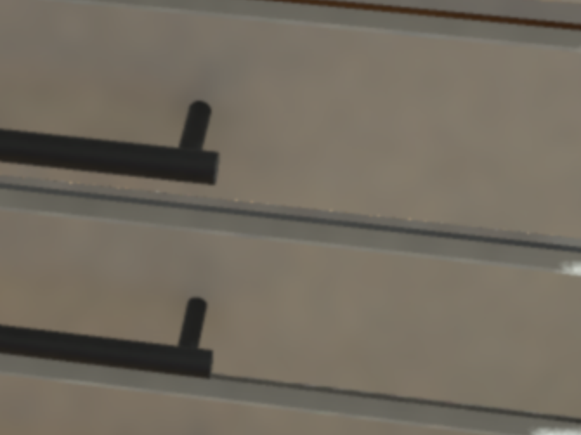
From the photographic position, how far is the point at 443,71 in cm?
41.0

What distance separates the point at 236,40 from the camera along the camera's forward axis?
409mm

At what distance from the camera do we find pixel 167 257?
0.476m

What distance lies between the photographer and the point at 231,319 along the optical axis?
0.495m

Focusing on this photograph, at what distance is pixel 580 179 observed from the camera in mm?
433
